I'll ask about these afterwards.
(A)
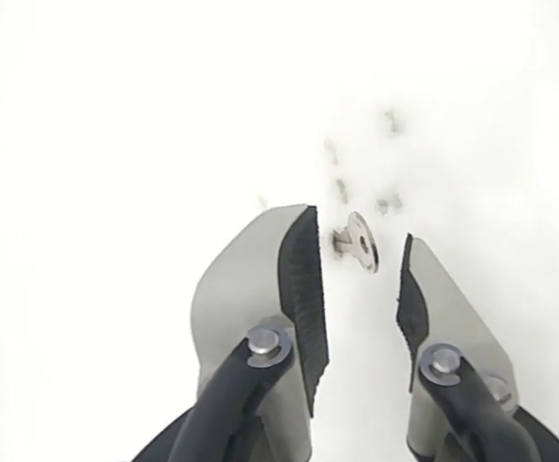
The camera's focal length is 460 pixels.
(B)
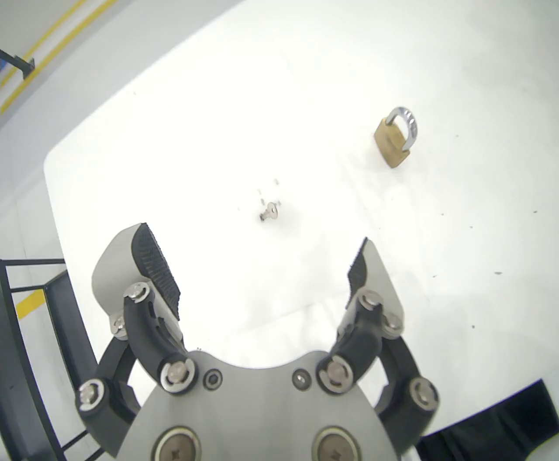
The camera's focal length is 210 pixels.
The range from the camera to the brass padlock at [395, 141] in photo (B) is 20.4 centimetres.
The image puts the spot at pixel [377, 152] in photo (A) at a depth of 15.5 centimetres.
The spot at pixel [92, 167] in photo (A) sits 21.8 centimetres from the camera.
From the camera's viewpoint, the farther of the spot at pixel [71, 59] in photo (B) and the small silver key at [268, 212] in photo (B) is the spot at pixel [71, 59] in photo (B).
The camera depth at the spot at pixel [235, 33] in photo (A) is 17.9 centimetres.
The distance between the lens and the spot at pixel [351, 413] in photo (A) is 16.5 centimetres.
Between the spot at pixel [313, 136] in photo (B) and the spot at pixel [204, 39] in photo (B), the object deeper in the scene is the spot at pixel [204, 39] in photo (B).
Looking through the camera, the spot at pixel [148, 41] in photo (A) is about 19.9 centimetres away.
